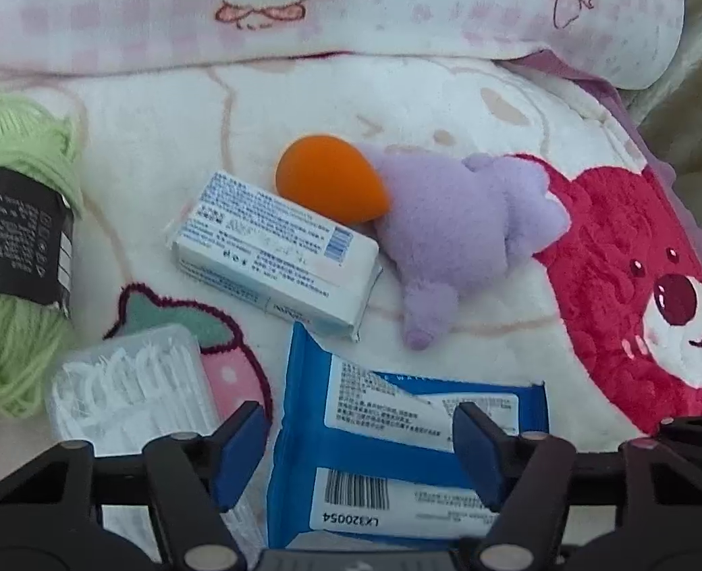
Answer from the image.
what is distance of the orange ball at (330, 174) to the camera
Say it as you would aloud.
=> Eight inches.
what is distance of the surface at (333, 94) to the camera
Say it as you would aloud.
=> Ten inches.
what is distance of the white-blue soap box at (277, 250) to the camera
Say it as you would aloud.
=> Eight inches.
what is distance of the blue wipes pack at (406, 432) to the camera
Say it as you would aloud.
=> Seven inches.
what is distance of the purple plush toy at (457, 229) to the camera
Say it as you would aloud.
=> Nine inches.
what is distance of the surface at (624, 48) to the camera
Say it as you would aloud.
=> Fourteen inches.
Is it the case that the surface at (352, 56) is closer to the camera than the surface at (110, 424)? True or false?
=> False.
